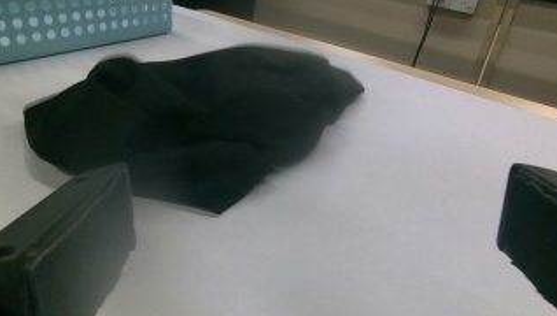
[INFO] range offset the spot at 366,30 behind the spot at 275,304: 135.5 cm.
